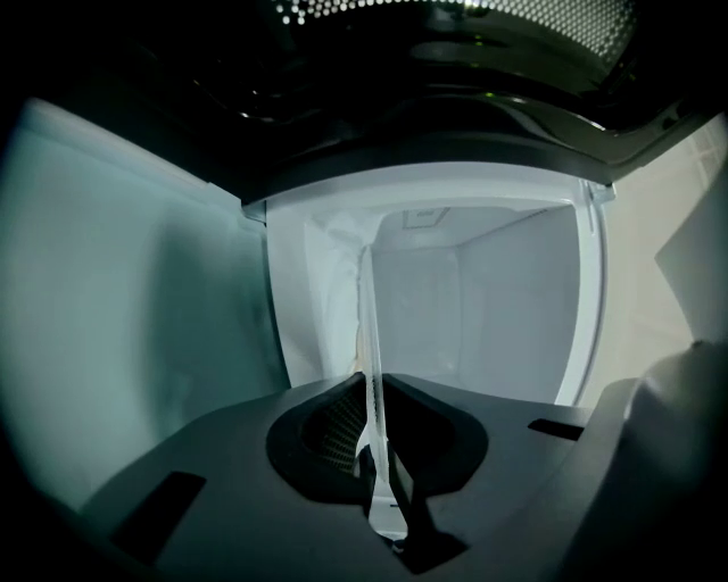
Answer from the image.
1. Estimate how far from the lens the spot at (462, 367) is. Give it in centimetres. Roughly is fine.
around 32 cm
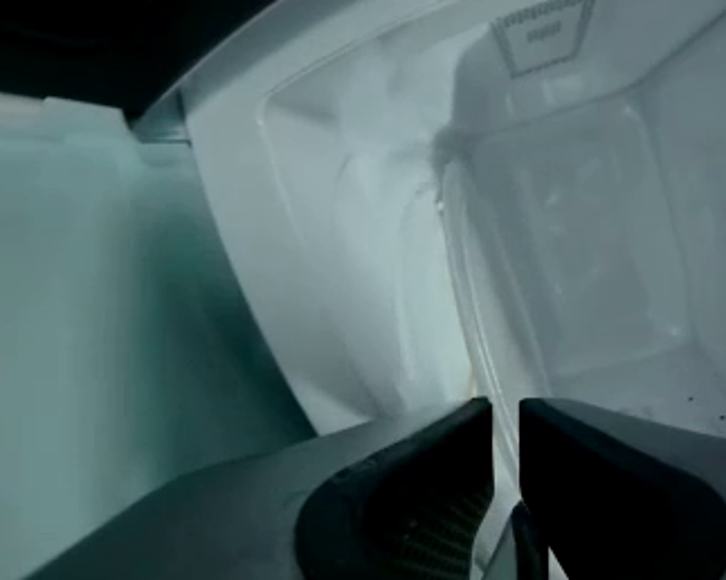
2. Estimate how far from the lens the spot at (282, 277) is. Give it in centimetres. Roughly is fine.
around 11 cm
